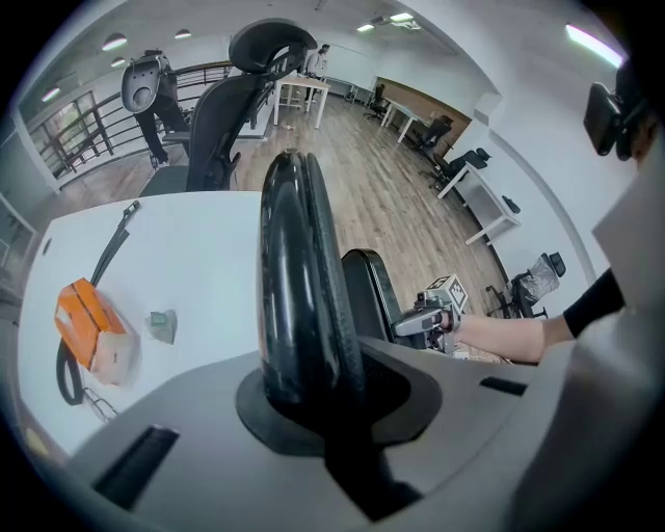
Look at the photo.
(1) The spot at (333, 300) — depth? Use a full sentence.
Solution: The range from the camera to the spot at (333, 300) is 0.07 m.
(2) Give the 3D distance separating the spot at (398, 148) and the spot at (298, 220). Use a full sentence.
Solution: Measured in 3D, the distance from the spot at (398, 148) to the spot at (298, 220) is 4.00 m.
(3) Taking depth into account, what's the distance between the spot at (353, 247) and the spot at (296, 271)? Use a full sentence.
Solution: In the real scene, the spot at (353, 247) and the spot at (296, 271) are separated by 1.20 m, point to point.
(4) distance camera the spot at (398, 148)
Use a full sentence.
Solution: The estimated depth of the spot at (398, 148) from the camera is 2.87 m.
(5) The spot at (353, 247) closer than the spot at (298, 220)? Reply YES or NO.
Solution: NO
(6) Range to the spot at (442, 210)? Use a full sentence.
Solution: From the look of it, the spot at (442, 210) is 2.07 m from the camera.
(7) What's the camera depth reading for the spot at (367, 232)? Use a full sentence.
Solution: The camera sees the spot at (367, 232) at a depth of 1.38 m.
